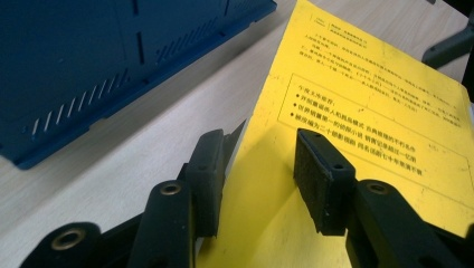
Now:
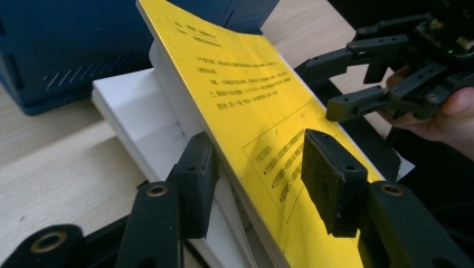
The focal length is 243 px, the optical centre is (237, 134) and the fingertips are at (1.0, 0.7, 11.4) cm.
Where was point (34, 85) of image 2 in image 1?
[14, 140]
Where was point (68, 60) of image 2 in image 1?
[42, 104]
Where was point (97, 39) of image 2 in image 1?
[67, 71]
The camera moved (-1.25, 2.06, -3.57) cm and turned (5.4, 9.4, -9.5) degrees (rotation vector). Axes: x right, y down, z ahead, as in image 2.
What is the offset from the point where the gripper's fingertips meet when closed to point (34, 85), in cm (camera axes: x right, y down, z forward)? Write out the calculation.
Match in image 1: (14, 140)
Lens distortion: small
Corrected for the turn = (14, 140) rotated by (-5.4, -9.4, 9.5) degrees = (-72, 118)
Parallax in x = -72 − 34 = -106 px
Pixels from centre = -72 − 237 = -309 px
Depth = (focal length × move right − pixels from centre × move ahead) ÷ parallax = (243 × (-1.25) − (-309) × (-3.57)) ÷ (-106) = (-303.75 − 1103.13) ÷ (-106) = -1406.88 ÷ (-106) = 13.3 cm
Right of the camera ≈ -11.3 cm
Down from the camera ≈ -2.7 cm
Offset = (right, down, depth) − fingertips = (-11.3, -2.7, 13.3) − (1.0, 0.7, 11.4) = (-12.3, -3.4, 1.9) cm
If I closed now, would that point be between the fingertips? no
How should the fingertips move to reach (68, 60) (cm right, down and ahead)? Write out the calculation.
Match in image 1: (42, 104)
Lens distortion: small
Corrected for the turn = (42, 104) rotated by (-5.4, -9.4, 9.5) degrees = (-23, 84)
Parallax in x = -23 − 68 = -91 px
Pixels from centre = -23 − 237 = -260 px
Depth = (focal length × move right − pixels from centre × move ahead) ÷ parallax = (243 × (-1.25) − (-260) × (-3.57)) ÷ (-91) = (-303.75 − 928.2) ÷ (-91) = -1231.95 ÷ (-91) = 13.5 cm
Right of the camera = (x − centre x) × depth ÷ focal length = (68 − 237) × 13.5 ÷ 243 = -9.4 cm
Down from the camera = (y − centre y) × depth ÷ focal length = (60 − 134) × 13.5 ÷ 243 = -4.1 cm
Offset = (right, down, depth) − fingertips = (-9.4, -4.1, 13.5) − (1.0, 0.7, 11.4) = (-10.4, -4.8, 2.1) cm
If I closed now, would that point be between the fingertips? no
